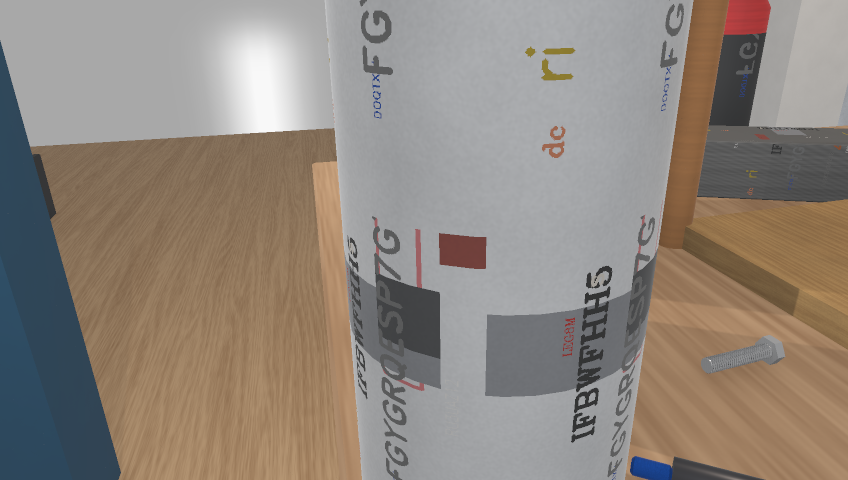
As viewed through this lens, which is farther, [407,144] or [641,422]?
[641,422]

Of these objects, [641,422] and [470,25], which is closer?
[470,25]

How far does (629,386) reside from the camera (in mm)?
123

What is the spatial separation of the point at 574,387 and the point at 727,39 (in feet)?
1.303

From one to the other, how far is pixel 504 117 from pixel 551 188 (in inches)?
0.54

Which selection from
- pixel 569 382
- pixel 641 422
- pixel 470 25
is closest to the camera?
pixel 470 25

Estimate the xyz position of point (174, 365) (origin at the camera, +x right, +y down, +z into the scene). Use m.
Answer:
(-0.720, 0.362, 1.740)

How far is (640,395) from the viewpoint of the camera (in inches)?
8.31

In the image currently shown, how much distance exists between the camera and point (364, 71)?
0.321 ft

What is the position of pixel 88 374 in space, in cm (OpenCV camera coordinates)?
(-68.0, 27.3, 122.2)

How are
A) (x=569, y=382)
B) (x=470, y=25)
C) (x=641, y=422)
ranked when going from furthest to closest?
(x=641, y=422)
(x=569, y=382)
(x=470, y=25)

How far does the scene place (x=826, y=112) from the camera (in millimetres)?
1997

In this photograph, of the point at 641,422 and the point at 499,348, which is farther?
the point at 641,422

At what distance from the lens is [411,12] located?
8.8 cm

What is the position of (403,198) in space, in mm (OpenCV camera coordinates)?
(-3, -7, 101)

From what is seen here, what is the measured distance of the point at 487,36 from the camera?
0.086m

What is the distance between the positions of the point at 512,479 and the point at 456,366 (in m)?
0.027

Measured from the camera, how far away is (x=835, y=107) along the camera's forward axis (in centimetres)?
199.7

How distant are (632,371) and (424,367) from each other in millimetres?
43

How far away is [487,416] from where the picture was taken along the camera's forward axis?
11.1 centimetres

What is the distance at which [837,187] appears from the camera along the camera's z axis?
38.2cm

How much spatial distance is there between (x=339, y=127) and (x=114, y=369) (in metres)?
1.877

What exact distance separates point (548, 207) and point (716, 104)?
40.4cm
